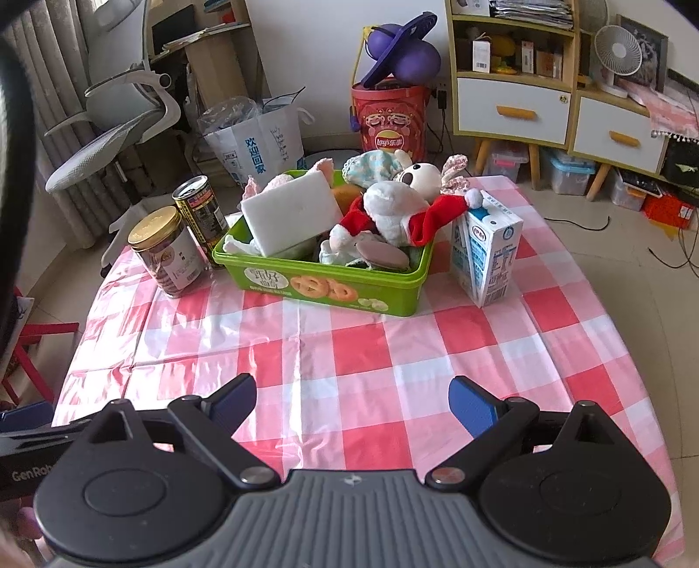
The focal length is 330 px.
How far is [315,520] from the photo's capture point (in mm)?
45

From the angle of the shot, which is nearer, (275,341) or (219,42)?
(275,341)

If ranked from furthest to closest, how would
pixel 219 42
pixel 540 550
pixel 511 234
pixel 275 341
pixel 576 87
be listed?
1. pixel 219 42
2. pixel 576 87
3. pixel 275 341
4. pixel 511 234
5. pixel 540 550

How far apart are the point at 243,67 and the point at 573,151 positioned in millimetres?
1409

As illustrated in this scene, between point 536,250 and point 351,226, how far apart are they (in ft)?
0.822

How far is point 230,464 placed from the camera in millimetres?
59

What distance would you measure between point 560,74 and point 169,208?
1.138 meters

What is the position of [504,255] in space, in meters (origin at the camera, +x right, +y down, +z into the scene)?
(0.146, -0.046, 0.286)

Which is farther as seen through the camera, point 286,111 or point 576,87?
point 286,111

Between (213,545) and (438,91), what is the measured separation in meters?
1.296

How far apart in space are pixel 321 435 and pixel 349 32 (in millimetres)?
1316

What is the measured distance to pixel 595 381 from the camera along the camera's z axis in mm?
249

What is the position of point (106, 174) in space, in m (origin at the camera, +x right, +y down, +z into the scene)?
(-1.090, -0.576, 1.057)

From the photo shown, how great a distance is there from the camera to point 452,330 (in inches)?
12.64

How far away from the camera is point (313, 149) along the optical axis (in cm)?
137.0

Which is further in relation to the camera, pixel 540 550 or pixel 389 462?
pixel 389 462

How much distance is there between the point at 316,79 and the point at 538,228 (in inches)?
45.64

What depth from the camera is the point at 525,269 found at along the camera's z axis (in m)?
0.358

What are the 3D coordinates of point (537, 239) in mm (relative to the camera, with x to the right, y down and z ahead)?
(254, -88, 389)

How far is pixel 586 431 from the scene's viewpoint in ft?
0.232

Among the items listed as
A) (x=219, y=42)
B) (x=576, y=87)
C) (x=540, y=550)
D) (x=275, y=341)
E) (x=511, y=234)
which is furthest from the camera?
(x=219, y=42)

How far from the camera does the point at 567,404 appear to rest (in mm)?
243

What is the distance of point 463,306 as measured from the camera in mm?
339
